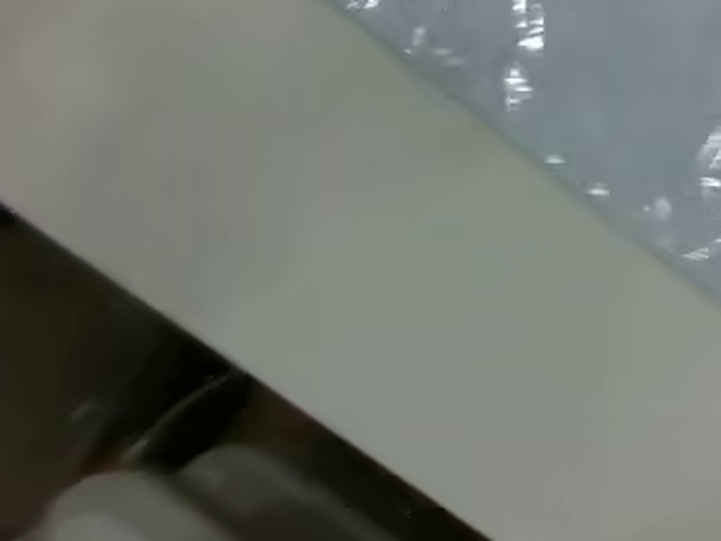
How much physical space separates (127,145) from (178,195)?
0.122 ft

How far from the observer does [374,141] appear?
564 mm

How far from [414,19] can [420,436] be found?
0.607ft

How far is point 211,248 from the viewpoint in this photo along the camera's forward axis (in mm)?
596

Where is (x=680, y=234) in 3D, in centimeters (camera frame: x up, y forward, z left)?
(1.5, 50.9, -13.2)

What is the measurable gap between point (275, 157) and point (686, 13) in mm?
197

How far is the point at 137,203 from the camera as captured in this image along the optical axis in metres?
0.611

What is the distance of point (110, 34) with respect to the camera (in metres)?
0.617

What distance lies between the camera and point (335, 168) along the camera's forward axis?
571mm

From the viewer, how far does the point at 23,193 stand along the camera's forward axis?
2.083 feet

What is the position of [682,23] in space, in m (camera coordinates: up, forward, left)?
(0.102, 0.507, -0.133)

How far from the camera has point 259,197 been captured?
23.09 inches

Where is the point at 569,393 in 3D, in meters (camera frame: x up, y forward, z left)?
(-0.052, 0.529, -0.088)

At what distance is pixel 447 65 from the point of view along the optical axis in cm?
54.9

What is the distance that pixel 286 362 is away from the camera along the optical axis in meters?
0.580

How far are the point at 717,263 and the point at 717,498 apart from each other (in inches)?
3.77

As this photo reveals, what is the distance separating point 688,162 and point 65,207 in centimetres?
30.2

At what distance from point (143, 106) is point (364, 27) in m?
0.118
